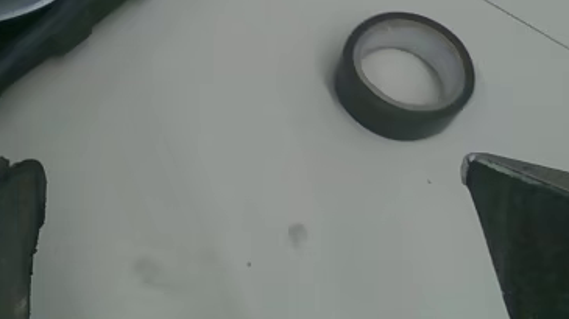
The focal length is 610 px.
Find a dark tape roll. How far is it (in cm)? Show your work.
Location: (417, 35)
Endpoints: (353, 31), (451, 119)
Size in the image = √((451 - 353)² + (119 - 31)²) = 132 px
Actual size ≈ 5.1 cm
Depth = focal length × actual size / size in the image = 610 × 5.1 / 132 = 23.6 cm
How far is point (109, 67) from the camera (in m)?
0.25
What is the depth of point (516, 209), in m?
0.09
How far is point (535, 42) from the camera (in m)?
0.26
